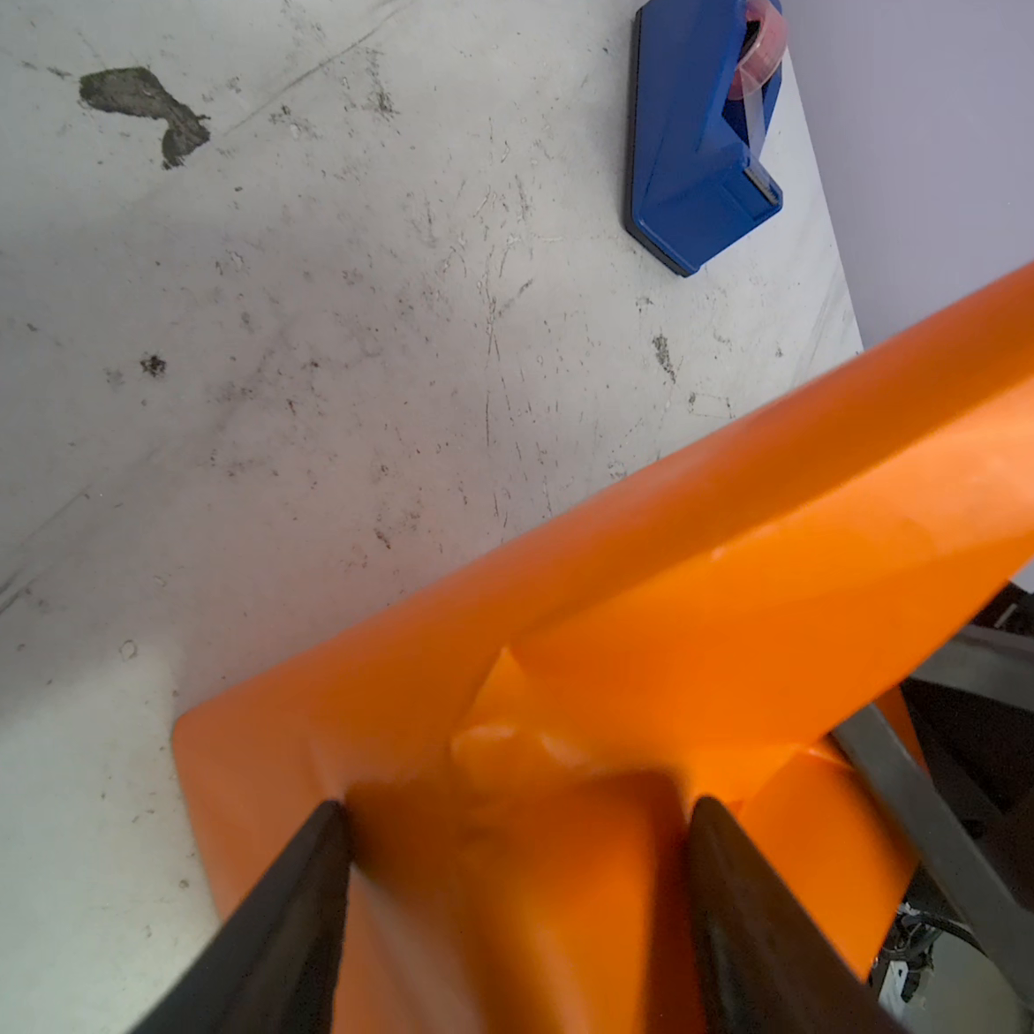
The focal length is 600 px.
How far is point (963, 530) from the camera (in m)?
0.08
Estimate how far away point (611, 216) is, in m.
0.33
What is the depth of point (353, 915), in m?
0.10
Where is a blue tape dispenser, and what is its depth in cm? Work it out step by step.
Location: (703, 192)
Edge pixels: (631, 123), (766, 126)
Size in the image = √((766 - 631)² + (126 - 123)²) = 135 px
Real size ≈ 7.3 cm
Distance from the camera = focal length · real size / size in the image = 600 · 7.3 / 135 = 32.4 cm
